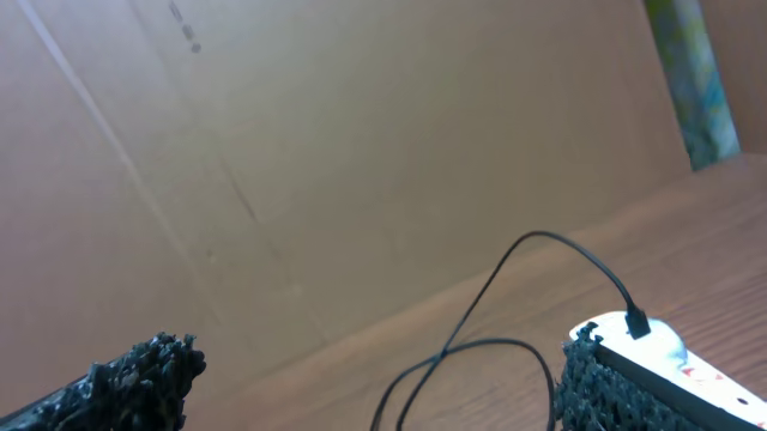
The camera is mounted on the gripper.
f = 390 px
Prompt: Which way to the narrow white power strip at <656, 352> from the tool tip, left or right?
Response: right

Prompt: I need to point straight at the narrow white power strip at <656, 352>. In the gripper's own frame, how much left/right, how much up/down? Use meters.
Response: right: 0.204 meters, then down: 0.141 meters

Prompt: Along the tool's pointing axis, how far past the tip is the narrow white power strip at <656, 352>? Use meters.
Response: ~0.147 meters

